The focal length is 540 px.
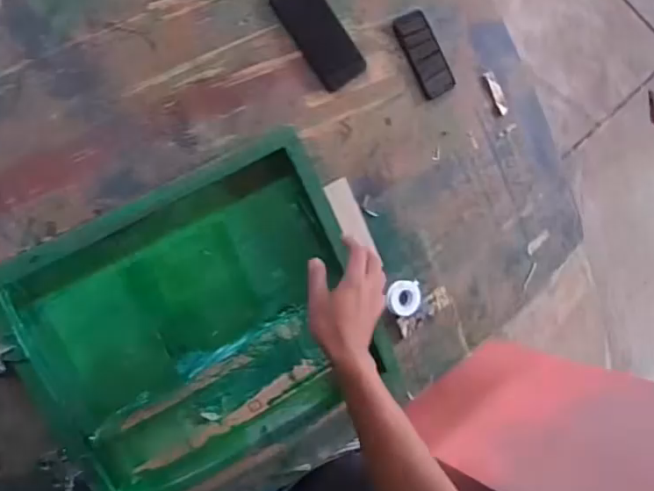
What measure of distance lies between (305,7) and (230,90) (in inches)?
7.01

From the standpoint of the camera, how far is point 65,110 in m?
0.605

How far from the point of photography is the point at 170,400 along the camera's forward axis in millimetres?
666

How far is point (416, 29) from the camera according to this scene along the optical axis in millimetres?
817

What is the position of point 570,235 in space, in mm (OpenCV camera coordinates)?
(495, -2, 1013)

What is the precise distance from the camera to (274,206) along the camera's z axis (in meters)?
0.709

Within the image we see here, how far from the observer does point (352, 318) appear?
1.988ft

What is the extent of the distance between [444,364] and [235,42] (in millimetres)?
605

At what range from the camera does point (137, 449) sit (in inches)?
25.68

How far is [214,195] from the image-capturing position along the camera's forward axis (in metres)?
0.671

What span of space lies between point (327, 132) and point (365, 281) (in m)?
0.237

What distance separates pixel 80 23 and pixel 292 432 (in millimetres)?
638

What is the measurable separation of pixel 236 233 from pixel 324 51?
11.55 inches

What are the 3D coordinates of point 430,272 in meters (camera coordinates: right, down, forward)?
(0.166, 0.046, 0.852)

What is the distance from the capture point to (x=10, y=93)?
57.4 cm

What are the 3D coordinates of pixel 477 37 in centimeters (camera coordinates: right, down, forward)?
(28.1, -35.0, 88.6)

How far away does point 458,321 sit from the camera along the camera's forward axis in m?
0.883

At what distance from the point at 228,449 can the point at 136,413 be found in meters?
0.142
